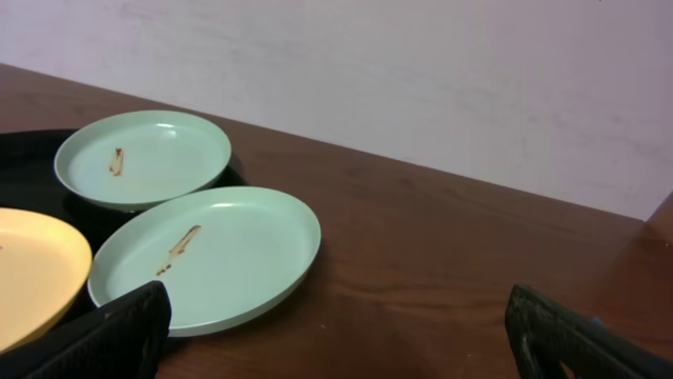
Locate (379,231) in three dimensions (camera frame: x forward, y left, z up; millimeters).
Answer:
(418, -56, -52)

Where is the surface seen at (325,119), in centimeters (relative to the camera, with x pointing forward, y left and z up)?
(60.1, 1.4, 12.0)

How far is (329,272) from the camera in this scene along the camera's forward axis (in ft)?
1.128

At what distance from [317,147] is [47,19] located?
0.516 metres

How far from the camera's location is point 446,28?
505 mm

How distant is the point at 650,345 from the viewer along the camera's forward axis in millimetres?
347

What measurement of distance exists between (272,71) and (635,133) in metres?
0.594

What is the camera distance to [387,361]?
273 mm

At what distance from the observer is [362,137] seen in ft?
1.993

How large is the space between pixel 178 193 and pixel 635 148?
68.9 centimetres

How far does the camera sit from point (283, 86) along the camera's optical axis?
0.584 meters

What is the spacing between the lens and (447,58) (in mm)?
525

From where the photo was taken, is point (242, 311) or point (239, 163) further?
point (239, 163)

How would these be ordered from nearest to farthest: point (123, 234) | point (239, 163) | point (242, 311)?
point (242, 311)
point (123, 234)
point (239, 163)

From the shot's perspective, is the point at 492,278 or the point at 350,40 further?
the point at 350,40

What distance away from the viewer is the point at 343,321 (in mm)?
297

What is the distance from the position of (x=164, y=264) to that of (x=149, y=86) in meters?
0.462

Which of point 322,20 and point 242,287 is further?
point 322,20

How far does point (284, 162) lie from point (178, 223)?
0.697ft

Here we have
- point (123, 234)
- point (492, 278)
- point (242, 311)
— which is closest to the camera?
point (242, 311)

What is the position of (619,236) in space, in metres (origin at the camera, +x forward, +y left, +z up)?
(0.541, -0.459, -0.077)

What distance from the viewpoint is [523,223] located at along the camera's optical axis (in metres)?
0.509

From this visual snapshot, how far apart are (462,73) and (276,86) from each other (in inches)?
12.01
